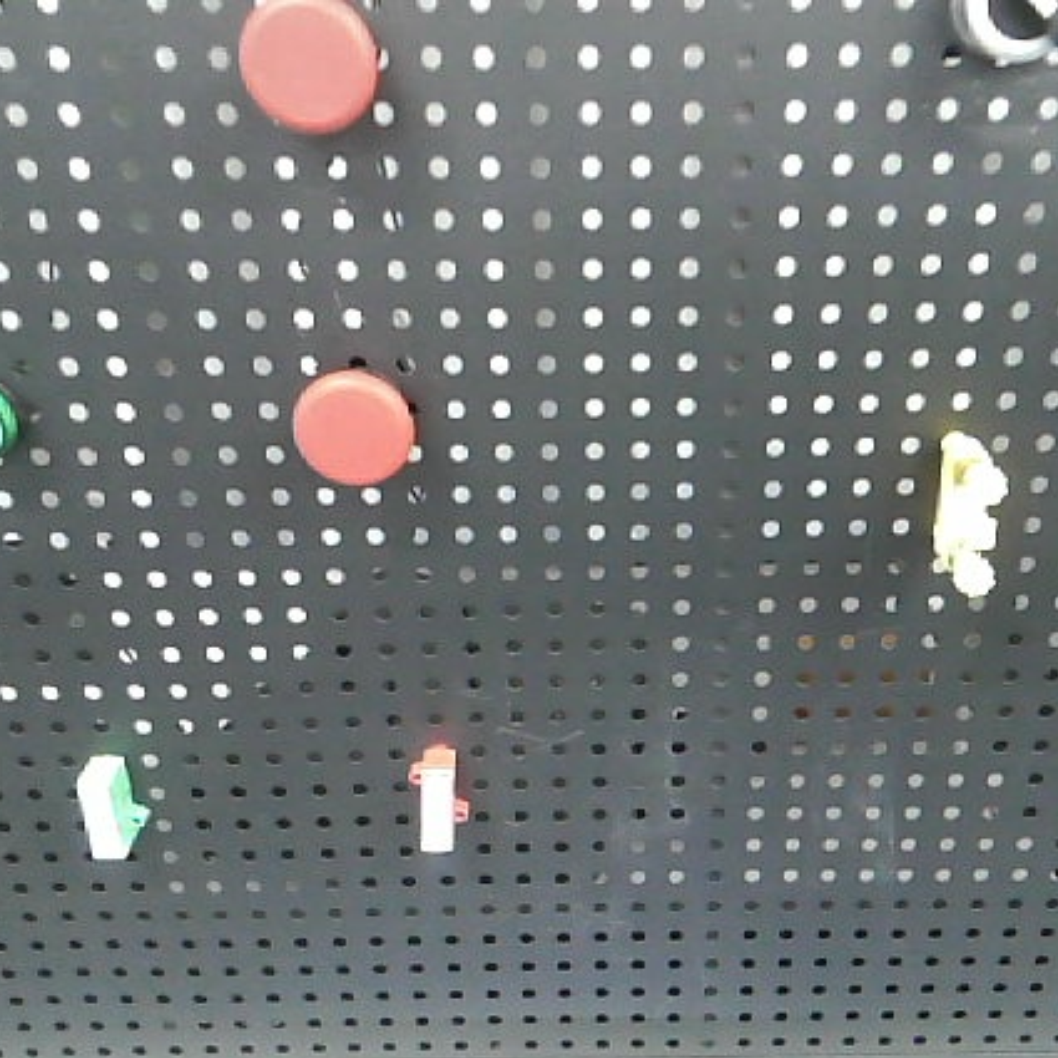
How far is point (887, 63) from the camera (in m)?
0.376
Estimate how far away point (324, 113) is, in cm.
35.6
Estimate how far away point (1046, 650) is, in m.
0.469
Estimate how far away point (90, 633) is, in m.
0.455
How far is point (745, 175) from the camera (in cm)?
38.8
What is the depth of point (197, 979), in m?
0.534
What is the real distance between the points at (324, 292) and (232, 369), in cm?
4.2
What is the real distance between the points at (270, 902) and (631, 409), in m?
0.261
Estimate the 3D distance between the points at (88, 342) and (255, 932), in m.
0.255
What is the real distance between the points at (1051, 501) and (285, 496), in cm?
27.4
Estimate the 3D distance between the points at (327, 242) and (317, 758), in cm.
19.8
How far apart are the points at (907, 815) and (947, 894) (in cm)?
4.8
